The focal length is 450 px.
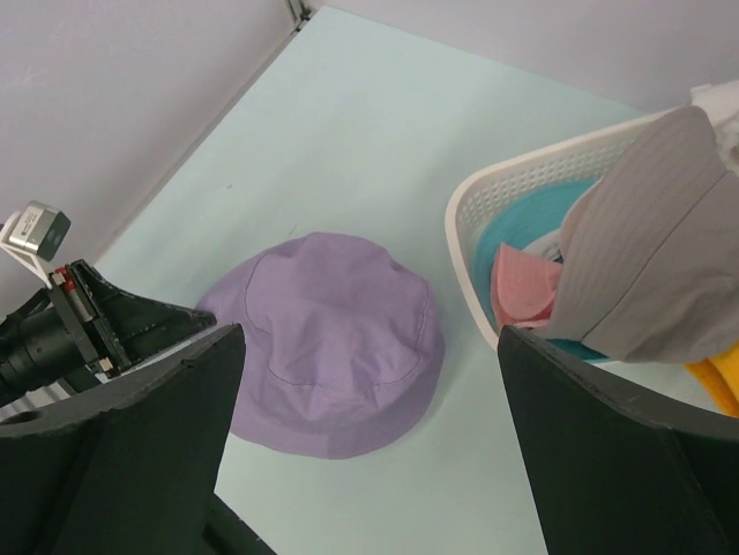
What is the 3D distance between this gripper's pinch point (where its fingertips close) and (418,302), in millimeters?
210

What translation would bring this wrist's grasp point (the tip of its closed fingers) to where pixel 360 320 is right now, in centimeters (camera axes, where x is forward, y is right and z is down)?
(17.6, -0.9, 1.2)

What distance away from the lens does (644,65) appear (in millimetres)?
537

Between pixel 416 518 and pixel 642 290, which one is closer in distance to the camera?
pixel 642 290

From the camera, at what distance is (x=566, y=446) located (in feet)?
0.322

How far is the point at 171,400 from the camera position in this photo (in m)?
0.097

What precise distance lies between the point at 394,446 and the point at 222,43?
27.04 inches

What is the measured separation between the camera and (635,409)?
0.259 feet

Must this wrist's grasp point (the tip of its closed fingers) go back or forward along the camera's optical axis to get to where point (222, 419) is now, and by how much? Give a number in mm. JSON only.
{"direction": "back", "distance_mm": 22}

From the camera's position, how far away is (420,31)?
712 mm

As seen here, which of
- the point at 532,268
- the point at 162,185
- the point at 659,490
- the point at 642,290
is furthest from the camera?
the point at 162,185

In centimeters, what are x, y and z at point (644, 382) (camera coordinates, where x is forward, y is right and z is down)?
(47.2, 28.5, 10.7)

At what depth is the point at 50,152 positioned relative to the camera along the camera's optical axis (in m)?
0.619

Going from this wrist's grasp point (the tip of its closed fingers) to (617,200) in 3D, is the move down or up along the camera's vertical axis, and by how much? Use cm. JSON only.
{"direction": "up", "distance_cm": 6.7}

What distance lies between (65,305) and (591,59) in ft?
2.102

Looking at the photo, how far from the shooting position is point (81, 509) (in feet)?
0.224

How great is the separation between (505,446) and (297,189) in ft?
1.441

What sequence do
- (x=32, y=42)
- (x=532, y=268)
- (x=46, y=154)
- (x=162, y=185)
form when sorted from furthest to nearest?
1. (x=162, y=185)
2. (x=46, y=154)
3. (x=32, y=42)
4. (x=532, y=268)

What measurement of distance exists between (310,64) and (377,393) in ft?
2.019

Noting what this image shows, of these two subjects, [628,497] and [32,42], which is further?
[32,42]

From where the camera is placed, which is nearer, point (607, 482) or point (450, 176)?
point (607, 482)

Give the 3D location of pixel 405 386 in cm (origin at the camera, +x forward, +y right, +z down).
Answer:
(35.3, 2.4, 8.3)

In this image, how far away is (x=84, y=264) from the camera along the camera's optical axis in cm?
36.9

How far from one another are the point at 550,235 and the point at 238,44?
2.017 feet

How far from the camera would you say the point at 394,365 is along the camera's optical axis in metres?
0.337

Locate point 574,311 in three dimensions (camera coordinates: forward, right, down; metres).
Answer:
(0.321, 0.142, 0.022)

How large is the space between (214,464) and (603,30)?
0.623 m
